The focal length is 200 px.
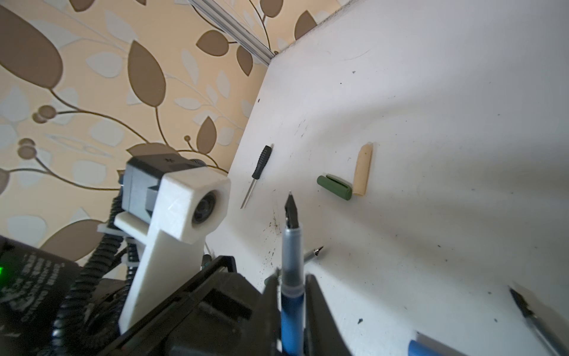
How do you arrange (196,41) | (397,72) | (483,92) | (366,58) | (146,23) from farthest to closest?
(196,41), (146,23), (366,58), (397,72), (483,92)

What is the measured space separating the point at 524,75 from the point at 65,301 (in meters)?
0.327

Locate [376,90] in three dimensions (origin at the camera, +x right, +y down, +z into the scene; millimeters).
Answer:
(114, -104, 268)

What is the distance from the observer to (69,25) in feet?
1.476

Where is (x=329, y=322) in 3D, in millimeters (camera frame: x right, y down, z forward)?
(12, 46, 65)

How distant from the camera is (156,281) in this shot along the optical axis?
0.352 ft

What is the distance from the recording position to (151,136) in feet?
1.823

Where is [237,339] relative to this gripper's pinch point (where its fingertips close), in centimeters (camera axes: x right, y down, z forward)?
(-2.7, 2.9, 0.7)

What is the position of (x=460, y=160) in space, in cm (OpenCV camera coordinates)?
(14.4, -1.0, 17.1)

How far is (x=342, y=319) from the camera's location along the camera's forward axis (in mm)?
202

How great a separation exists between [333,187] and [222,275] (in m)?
0.163

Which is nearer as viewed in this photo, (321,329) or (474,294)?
(321,329)

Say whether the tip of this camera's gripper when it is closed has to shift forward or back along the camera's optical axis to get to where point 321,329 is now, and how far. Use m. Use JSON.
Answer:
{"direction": "back", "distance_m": 0.032}

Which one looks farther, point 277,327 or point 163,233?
point 163,233

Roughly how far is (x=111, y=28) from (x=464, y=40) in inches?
28.01

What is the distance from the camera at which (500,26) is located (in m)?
0.182

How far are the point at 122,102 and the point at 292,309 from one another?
2.141 ft

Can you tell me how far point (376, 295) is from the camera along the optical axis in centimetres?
18.6

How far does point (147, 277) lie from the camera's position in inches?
4.00

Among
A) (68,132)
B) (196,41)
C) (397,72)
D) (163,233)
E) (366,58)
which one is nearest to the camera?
(163,233)

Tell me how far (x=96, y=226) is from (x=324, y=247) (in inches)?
23.72

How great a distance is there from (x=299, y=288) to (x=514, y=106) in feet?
0.682

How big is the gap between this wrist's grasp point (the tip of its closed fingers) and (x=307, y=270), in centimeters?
17.5

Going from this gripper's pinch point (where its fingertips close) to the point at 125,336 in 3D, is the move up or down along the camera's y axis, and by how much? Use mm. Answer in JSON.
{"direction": "down", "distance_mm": 27}

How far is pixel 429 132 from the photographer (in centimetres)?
19.8

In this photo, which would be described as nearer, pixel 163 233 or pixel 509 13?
pixel 163 233

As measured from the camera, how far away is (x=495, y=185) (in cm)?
14.9
